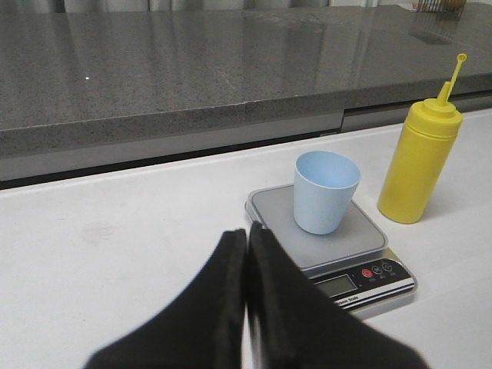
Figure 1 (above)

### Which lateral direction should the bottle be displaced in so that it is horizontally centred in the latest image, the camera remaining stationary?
Left.

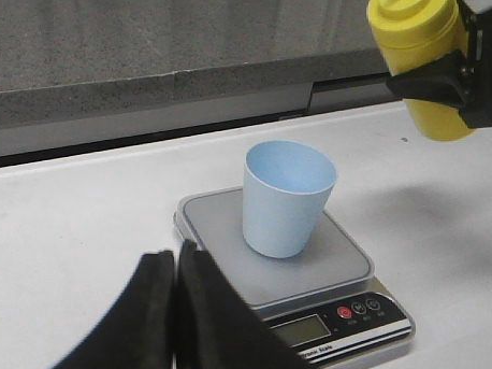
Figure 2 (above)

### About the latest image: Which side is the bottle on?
Right.

